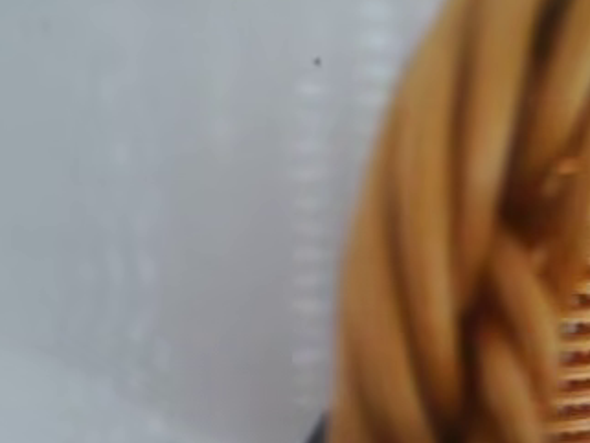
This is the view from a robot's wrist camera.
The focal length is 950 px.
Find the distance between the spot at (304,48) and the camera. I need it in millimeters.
178 mm.
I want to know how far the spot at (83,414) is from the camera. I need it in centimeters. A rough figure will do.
19 cm.
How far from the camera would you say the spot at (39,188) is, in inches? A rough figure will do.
7 in.
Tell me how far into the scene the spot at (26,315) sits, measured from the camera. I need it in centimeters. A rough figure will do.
18 cm.
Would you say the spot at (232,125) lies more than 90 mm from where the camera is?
Yes.
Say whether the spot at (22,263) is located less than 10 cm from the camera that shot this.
No.
